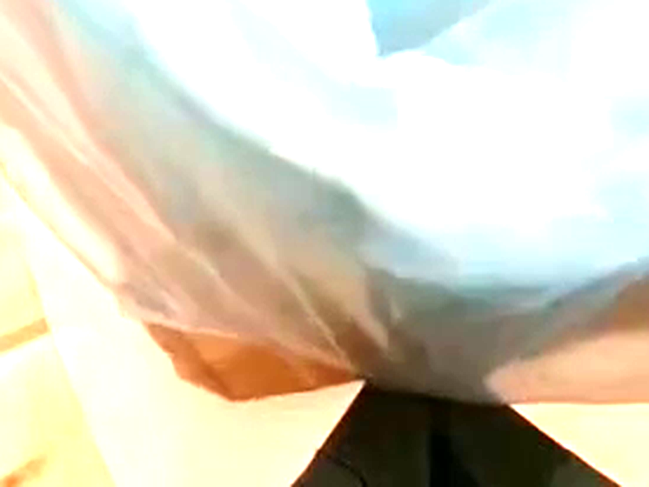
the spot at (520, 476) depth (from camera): 6.8 centimeters
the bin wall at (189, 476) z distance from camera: 32.5 centimeters
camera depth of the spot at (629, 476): 38.5 centimeters
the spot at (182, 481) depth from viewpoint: 32.4 centimeters
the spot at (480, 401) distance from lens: 8.8 centimeters
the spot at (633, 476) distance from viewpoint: 38.5 centimeters
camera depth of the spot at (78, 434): 32.3 centimeters
